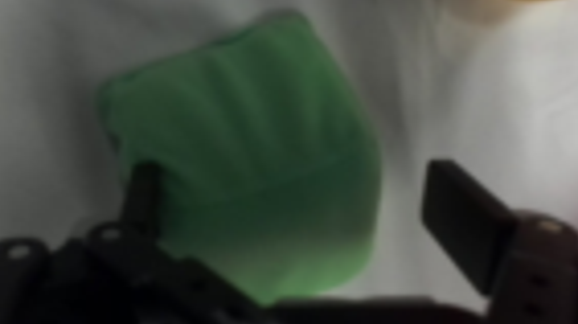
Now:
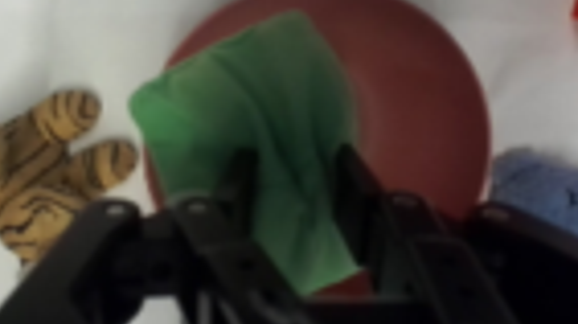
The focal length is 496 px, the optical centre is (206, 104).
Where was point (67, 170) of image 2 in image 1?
out of view
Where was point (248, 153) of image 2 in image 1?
moved
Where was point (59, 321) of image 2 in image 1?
on the gripper
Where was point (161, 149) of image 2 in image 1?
moved
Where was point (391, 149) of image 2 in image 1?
out of view
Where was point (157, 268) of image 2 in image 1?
on the gripper
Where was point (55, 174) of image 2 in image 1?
out of view
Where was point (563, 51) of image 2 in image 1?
out of view
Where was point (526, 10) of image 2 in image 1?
out of view
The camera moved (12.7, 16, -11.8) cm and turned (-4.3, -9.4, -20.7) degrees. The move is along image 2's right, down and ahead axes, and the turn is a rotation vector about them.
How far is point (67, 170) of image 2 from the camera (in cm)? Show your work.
Match in image 1: out of view, so can't triangulate
Depth by eye: about 30.5 cm
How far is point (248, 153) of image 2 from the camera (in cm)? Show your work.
Match in image 1: it moved, so can't triangulate
Depth by eye: about 15.2 cm
